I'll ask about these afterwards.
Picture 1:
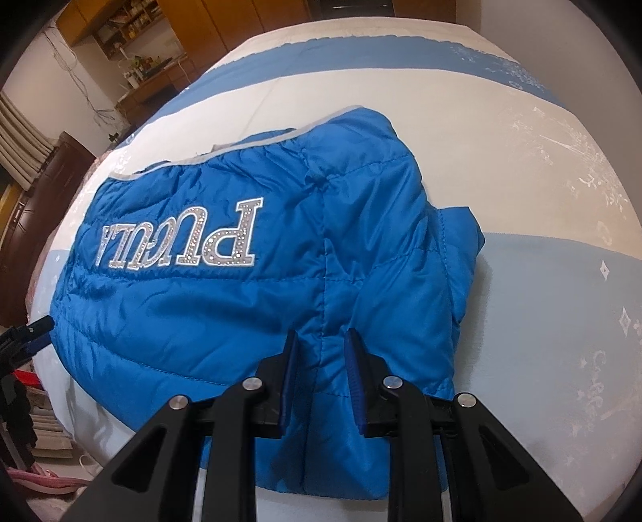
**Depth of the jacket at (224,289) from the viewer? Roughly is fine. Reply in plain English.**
About 14 centimeters.

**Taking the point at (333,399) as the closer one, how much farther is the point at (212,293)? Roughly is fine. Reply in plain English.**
That's about 3 centimeters.

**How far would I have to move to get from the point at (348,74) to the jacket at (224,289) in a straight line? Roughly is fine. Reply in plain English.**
They're about 39 centimeters apart.

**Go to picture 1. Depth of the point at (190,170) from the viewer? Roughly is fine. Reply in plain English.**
I'd say 20 centimeters.

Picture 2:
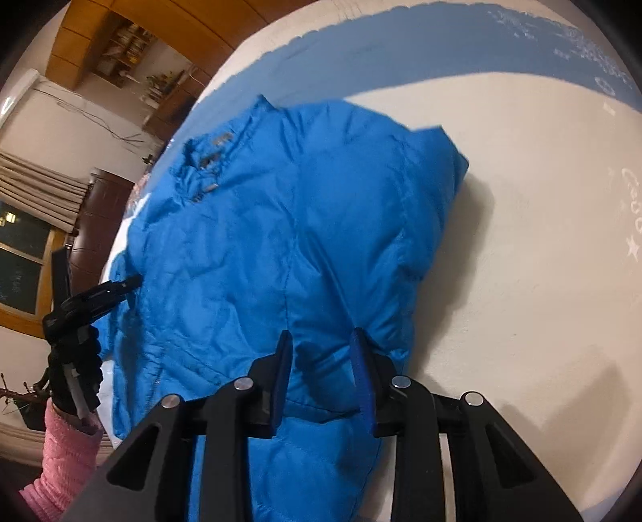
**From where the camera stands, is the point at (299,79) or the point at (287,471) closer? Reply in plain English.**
Looks like the point at (287,471).

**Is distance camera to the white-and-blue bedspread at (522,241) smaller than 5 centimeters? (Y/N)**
N

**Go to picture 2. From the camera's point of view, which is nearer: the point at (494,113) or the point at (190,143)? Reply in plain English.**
The point at (494,113), I think.

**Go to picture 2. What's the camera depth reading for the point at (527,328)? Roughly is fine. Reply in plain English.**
Approximately 9 centimeters.

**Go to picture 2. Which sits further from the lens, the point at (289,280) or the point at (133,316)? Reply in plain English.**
That would be the point at (133,316).

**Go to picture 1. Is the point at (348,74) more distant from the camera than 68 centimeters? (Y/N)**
N

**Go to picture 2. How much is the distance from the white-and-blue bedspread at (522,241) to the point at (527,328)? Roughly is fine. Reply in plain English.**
5 centimeters

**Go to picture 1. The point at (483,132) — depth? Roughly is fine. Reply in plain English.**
Close to 21 centimeters.

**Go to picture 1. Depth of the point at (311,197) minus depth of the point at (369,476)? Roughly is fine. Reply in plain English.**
Around 7 centimeters, I think.

